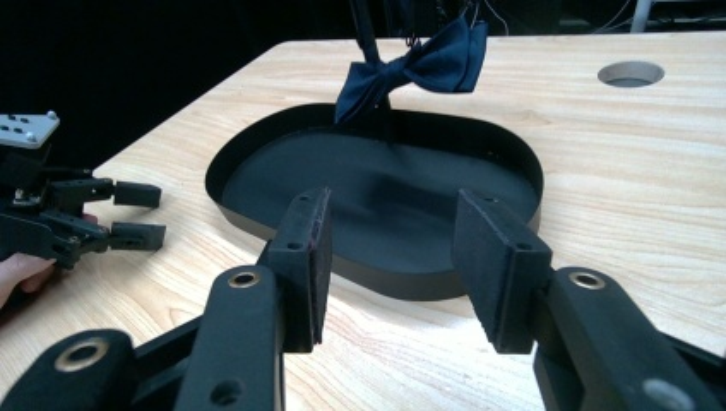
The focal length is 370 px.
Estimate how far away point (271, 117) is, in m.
0.40
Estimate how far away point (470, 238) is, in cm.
9.6
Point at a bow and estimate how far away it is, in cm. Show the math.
Position in the image: (439, 64)
Opposite edges: (346, 82), (486, 49)
Span in the image = sqrt((486 - 346)^2 + (82 - 49)^2) = 144 px
True span ≈ 9.7 cm
Distance from the camera = focal length * true span / span in the image = 370 * 9.7 / 144 = 24.9 cm
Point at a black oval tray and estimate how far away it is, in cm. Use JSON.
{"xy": [394, 160], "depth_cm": 32.8}
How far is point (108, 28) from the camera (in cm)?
83.7
